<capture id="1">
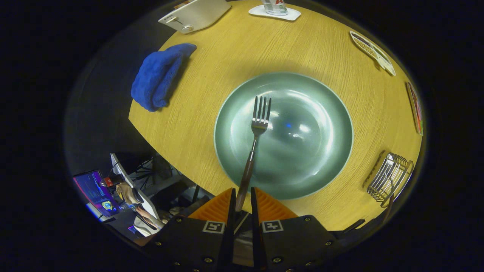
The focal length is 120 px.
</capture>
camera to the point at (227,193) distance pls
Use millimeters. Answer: approximately 125 millimetres
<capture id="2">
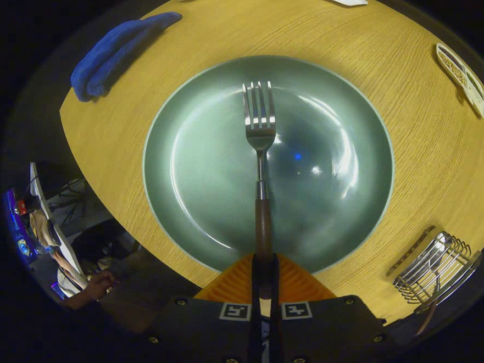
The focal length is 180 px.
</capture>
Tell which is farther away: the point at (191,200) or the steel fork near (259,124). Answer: the point at (191,200)
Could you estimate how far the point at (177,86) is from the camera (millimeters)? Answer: approximately 151 millimetres
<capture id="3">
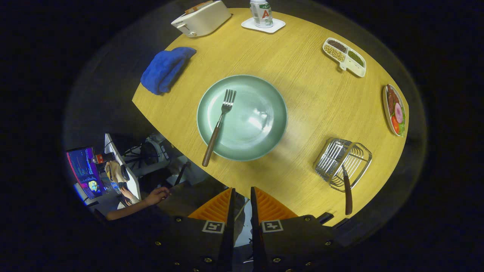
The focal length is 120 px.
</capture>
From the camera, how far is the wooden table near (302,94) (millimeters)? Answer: approximately 245 millimetres
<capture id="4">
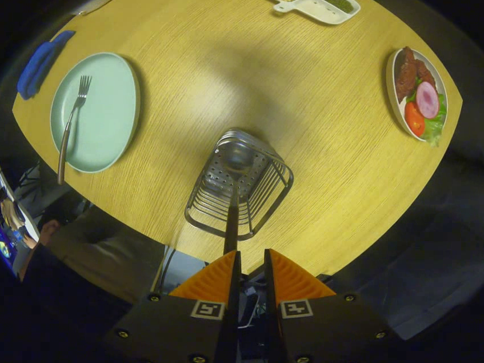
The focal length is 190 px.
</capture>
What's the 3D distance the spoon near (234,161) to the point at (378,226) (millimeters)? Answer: approximately 353 millimetres
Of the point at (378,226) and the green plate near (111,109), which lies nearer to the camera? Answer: the green plate near (111,109)
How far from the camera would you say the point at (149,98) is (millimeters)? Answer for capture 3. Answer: approximately 321 millimetres
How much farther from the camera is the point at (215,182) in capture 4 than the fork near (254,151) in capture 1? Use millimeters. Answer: 73 millimetres
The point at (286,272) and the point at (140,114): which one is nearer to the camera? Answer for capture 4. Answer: the point at (286,272)
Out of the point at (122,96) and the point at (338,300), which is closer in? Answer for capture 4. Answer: the point at (338,300)
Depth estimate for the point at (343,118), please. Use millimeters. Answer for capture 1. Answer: approximately 128 millimetres
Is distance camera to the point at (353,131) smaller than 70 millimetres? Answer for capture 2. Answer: no
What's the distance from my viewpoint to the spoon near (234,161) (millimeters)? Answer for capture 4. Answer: approximately 234 millimetres
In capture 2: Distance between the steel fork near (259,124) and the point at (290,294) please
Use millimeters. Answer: approximately 125 millimetres
